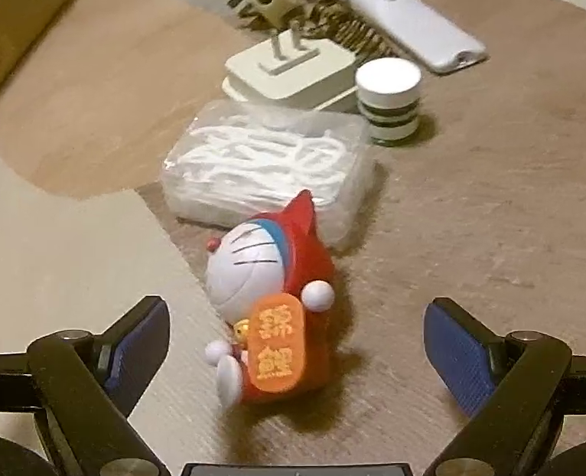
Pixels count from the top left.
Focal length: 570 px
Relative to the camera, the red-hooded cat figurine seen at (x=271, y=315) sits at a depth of 18 cm.
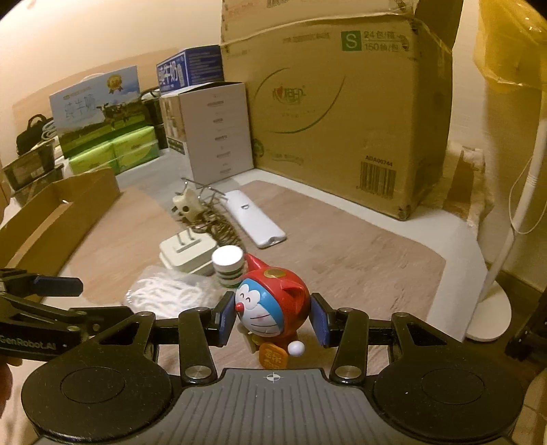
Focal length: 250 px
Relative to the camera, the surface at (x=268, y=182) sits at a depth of 45 cm.
